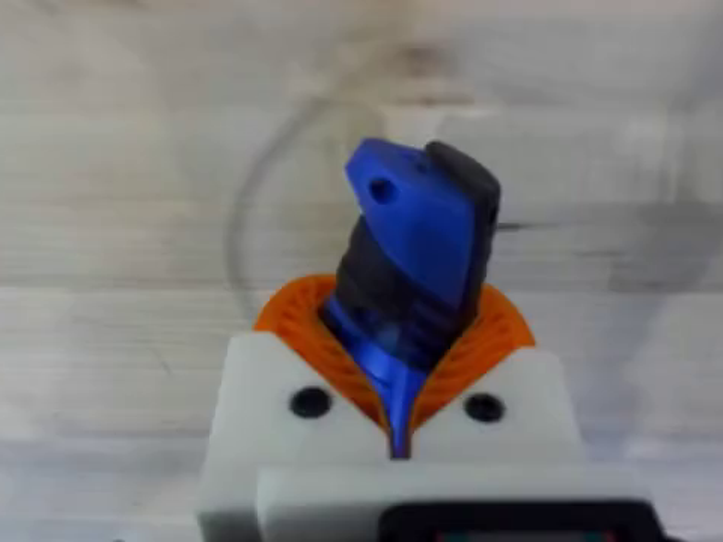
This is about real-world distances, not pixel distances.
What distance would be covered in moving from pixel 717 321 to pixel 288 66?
0.860 ft

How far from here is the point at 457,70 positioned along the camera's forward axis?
0.876 ft

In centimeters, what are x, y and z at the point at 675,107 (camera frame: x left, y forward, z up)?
(-15.4, 26.3, 8.1)

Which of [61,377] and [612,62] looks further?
[61,377]

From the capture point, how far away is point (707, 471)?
30.9 centimetres

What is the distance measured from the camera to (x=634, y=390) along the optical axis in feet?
0.988

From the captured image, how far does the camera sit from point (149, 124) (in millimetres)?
287

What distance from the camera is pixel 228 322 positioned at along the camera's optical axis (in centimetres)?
31.0

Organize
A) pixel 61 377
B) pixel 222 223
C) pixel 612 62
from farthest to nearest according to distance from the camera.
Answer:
pixel 61 377 > pixel 222 223 > pixel 612 62

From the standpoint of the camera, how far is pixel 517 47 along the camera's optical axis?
0.859 ft

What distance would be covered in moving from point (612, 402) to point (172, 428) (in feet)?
0.827

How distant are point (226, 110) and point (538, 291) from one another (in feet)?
0.617

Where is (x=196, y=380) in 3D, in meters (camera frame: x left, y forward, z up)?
(0.094, 0.320, -0.062)

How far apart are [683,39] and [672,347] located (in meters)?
0.158

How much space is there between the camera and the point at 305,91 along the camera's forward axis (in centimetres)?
27.6

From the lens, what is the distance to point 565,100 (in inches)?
10.49

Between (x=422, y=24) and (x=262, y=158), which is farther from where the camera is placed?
(x=262, y=158)
